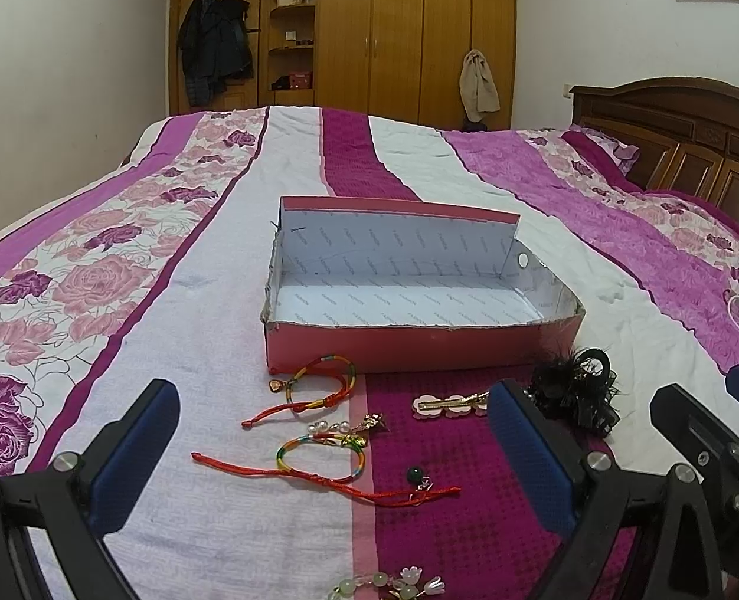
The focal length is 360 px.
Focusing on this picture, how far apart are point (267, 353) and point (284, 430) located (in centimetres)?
6.1

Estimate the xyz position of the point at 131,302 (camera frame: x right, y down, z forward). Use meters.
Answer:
(-0.231, 0.005, 0.300)

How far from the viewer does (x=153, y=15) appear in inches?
73.63

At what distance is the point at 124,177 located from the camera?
73.5 cm

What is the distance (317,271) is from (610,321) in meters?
0.344

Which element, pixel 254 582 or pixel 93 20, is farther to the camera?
pixel 93 20

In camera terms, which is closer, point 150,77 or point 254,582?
point 254,582

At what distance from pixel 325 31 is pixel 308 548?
2804 mm

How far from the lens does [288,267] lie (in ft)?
1.253

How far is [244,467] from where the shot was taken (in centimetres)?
18.1

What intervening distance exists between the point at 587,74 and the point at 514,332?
7.413ft

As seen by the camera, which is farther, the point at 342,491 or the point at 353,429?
the point at 353,429

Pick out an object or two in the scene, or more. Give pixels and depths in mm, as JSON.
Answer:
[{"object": "pink hair clip", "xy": [448, 406], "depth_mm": 235}, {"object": "empty pink cardboard box", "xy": [424, 347], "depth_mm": 254}]

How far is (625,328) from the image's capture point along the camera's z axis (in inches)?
13.50

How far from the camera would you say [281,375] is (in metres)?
0.252

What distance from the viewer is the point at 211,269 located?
36.9cm

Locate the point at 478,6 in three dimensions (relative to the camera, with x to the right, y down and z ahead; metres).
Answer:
(0.932, -2.242, 2.037)

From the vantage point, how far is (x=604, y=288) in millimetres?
423
